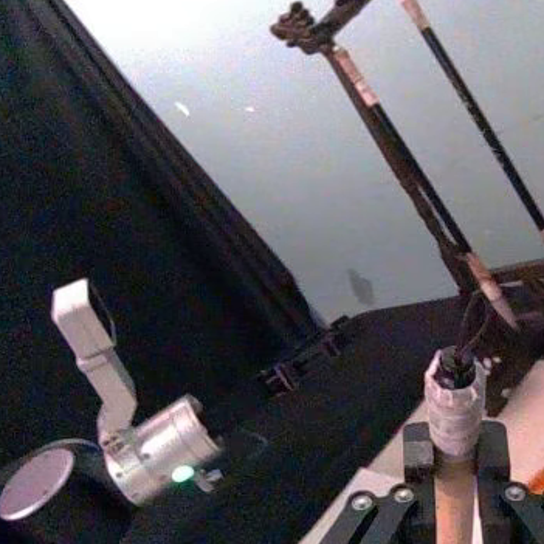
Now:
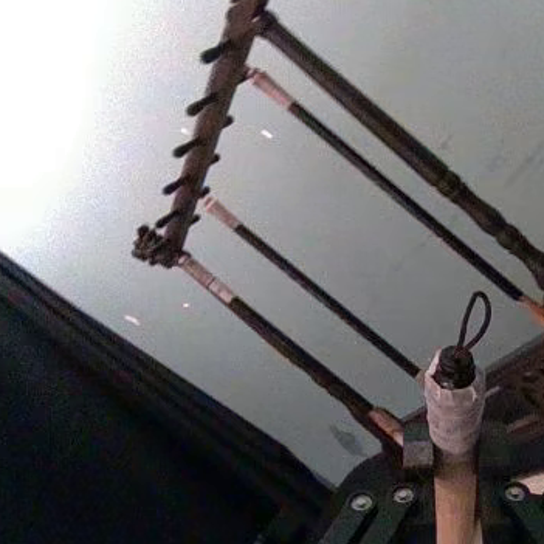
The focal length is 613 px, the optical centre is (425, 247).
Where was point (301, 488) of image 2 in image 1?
[297, 319]
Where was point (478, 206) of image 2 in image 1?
out of view
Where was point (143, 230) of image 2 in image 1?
[297, 6]
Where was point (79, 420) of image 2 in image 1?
[108, 190]
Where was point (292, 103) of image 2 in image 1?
out of view
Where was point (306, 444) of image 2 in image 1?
[316, 280]
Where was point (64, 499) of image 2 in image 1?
[80, 259]
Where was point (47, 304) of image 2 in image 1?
[98, 66]
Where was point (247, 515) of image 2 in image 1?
[242, 327]
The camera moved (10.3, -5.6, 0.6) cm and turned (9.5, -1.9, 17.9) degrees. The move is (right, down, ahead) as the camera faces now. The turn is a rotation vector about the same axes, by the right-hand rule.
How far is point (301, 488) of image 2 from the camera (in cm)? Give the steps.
Same point in image 1: (297, 319)
Lens distortion: small
With the camera's turn undone = (297, 319) rotated by (-9.5, 1.9, -17.9) degrees = (359, 457)
Parallax in x = 359 - 301 = 58 px
Pixels from centre = 359 - 425 = -66 px
Depth = (focal length × move right - pixels from centre × move ahead) / parallax = (613 × 10.3 - (-66) × 0.6) / 58 = (6313.9 - (-39.6)) / 58 = 6353.5 / 58 = 109.5 cm
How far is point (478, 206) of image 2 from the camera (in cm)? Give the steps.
Same point in image 1: out of view, so can't triangulate
Depth by eye ≈ 30.8 cm
